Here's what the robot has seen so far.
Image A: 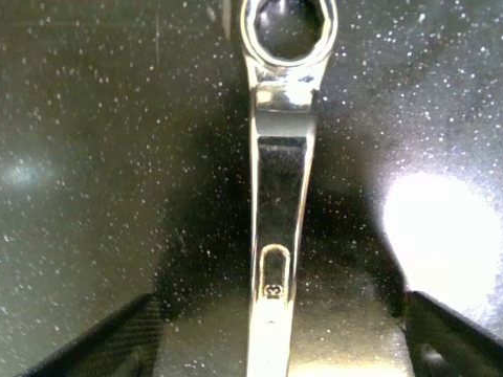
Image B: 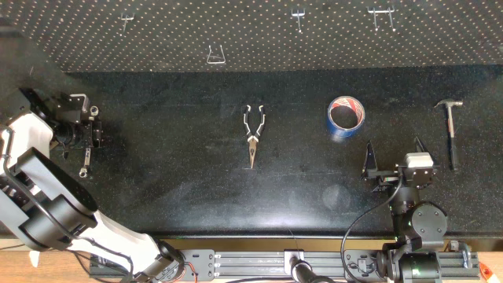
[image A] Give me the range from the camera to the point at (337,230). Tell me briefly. Looks like 3.7 inches.
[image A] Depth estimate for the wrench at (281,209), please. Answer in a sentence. I'd estimate 3.4 inches.
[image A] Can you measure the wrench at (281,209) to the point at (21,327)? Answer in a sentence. I get 3.5 inches.
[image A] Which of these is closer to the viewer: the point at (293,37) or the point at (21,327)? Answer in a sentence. The nearer one is the point at (293,37).
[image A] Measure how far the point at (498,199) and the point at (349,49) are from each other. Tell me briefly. Somewhere around 2.3 inches.
